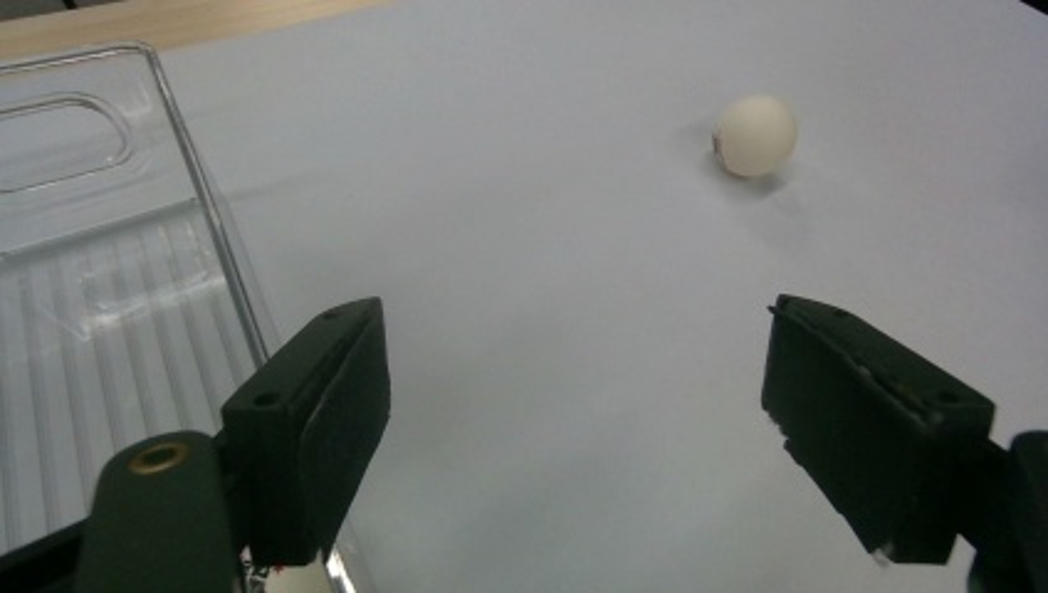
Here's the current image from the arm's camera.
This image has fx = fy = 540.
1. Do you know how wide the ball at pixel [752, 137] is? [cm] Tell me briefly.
In reality, the ball at pixel [752, 137] is 4cm wide.
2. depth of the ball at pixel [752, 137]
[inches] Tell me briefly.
The ball at pixel [752, 137] has a depth from the camera of 10in.
